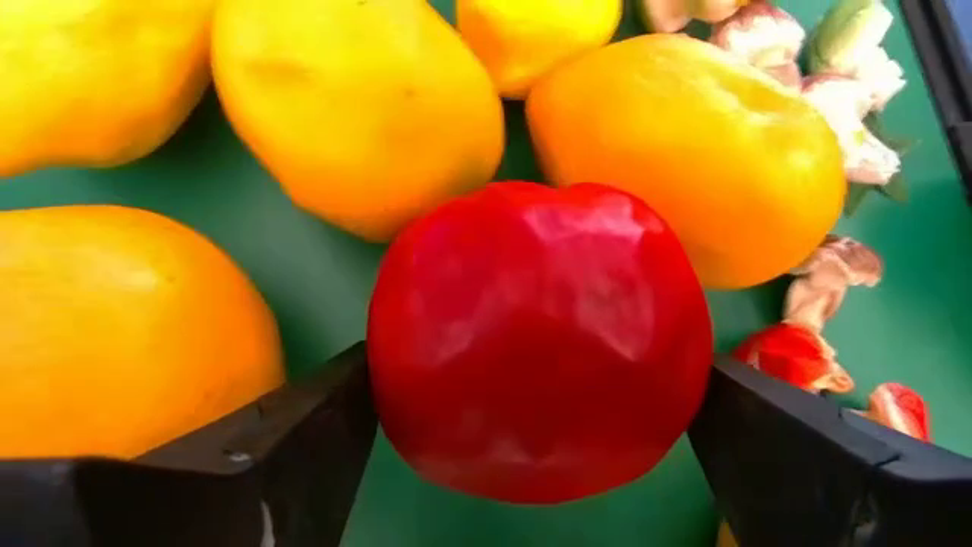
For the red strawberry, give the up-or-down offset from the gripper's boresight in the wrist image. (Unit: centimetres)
2.1 up
